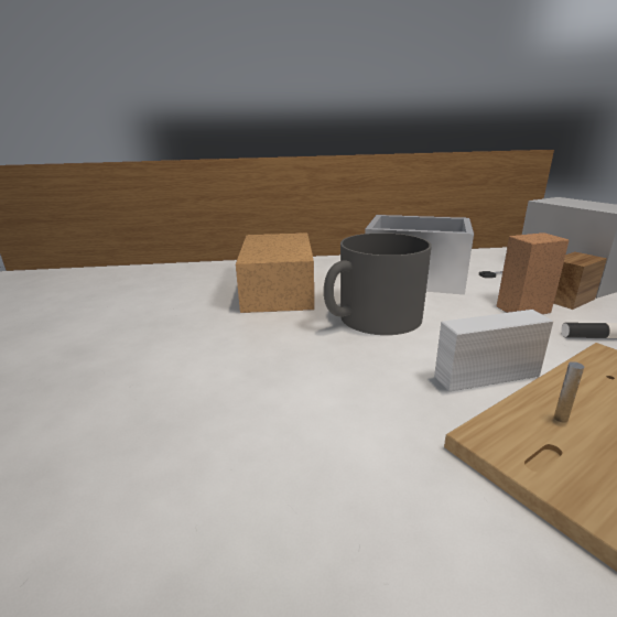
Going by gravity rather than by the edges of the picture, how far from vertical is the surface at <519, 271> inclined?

0 deg

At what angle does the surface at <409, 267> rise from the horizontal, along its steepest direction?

90 deg

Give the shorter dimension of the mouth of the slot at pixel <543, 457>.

10 mm

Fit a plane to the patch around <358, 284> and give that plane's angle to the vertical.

1 deg

